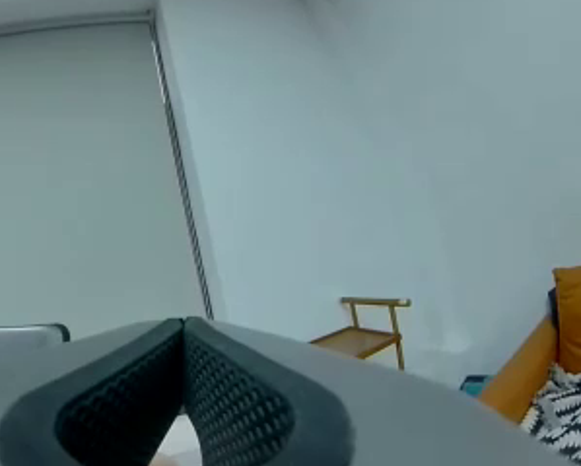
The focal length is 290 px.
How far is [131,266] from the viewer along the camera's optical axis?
3.698ft

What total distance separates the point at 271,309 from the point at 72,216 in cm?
92.7

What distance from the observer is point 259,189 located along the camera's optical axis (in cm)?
122.0

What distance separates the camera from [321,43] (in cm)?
156.8

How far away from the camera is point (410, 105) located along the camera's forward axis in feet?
4.476

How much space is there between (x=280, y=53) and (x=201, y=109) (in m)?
0.612

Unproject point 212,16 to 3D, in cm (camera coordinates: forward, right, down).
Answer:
(122.6, -33.4, -111.5)

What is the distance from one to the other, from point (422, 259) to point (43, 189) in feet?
6.018

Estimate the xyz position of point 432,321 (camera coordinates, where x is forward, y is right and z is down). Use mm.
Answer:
(1496, 712, 440)

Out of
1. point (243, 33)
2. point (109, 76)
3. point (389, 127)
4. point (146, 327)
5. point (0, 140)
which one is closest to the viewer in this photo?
point (146, 327)

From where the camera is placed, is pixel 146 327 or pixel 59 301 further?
pixel 59 301

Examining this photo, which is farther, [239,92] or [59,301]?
[239,92]

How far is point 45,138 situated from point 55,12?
762mm

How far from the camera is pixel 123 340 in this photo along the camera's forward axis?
81 mm

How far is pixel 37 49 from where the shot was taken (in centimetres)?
93.6

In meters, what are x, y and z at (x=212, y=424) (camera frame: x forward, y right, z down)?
(0.085, -0.020, 0.061)

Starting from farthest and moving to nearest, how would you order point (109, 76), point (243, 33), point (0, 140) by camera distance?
point (243, 33), point (109, 76), point (0, 140)

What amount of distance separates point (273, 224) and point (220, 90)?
64.4 centimetres

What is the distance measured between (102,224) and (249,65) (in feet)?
3.411

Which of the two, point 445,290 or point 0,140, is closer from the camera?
point 0,140

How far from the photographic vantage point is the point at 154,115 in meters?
1.228

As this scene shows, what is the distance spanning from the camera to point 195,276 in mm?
1263

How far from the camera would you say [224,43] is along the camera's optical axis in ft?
4.055
